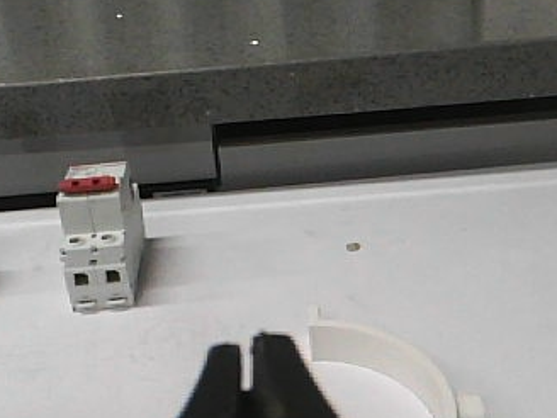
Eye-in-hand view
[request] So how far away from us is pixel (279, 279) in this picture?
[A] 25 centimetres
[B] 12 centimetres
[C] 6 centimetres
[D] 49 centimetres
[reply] D
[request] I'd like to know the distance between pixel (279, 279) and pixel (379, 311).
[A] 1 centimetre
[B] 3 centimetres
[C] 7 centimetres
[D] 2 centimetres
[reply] C
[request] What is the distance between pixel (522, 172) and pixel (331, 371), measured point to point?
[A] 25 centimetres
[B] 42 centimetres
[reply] A
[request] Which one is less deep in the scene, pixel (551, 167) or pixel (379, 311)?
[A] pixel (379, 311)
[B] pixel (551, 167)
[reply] A
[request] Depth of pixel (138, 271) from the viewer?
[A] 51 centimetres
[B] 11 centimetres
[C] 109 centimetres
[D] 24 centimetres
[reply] A
